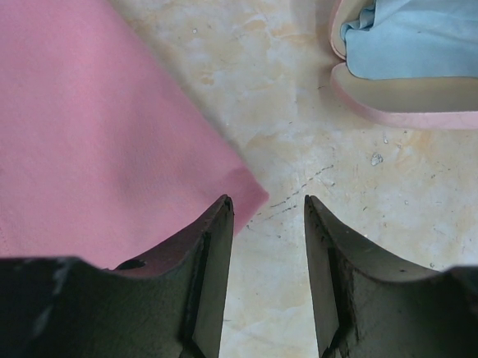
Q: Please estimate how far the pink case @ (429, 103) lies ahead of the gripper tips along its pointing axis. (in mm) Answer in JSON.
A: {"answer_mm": 74}
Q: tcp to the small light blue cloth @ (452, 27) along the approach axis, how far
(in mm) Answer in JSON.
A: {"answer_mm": 118}
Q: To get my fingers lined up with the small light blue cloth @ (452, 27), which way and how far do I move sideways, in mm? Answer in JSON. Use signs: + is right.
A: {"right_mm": 117}
